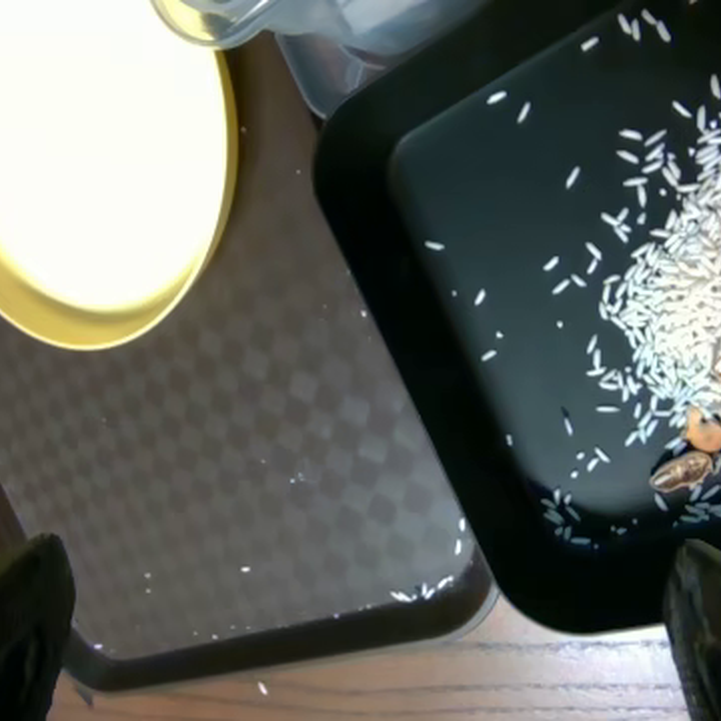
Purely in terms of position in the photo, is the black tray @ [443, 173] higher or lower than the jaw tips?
The black tray @ [443, 173] is higher in the photo.
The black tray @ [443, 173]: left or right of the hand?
The lateral correction needed for the black tray @ [443, 173] is to the right.
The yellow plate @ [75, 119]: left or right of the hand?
The lateral correction needed for the yellow plate @ [75, 119] is to the left.
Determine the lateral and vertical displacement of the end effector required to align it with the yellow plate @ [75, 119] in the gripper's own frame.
Aligning the claw with the yellow plate @ [75, 119] in the tool frame takes 13.2 centimeters left and 4.8 centimeters up.
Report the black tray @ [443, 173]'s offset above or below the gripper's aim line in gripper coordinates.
The up/down offset of the black tray @ [443, 173] from the tool axis, in the tool frame, is 3.5 centimeters up.
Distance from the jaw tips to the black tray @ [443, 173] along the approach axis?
The gripper's remaining advance to be level with the black tray @ [443, 173] is 16.8 centimeters.
